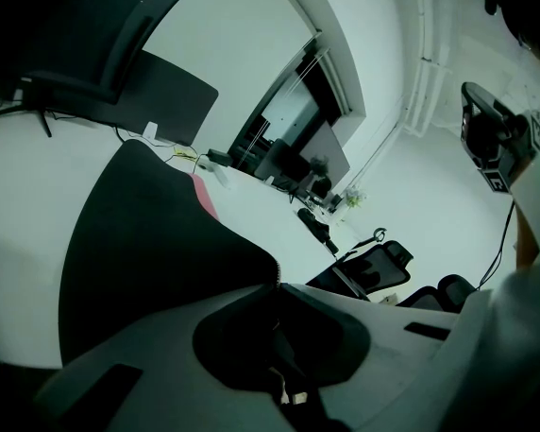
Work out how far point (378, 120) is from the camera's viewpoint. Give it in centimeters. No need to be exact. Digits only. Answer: 129
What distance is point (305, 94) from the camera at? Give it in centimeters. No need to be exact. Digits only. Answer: 94
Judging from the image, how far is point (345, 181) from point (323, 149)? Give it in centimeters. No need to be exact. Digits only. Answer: 145
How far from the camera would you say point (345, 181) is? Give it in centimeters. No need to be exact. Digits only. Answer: 197
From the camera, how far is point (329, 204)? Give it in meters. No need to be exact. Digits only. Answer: 1.81
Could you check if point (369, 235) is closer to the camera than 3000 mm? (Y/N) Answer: Y
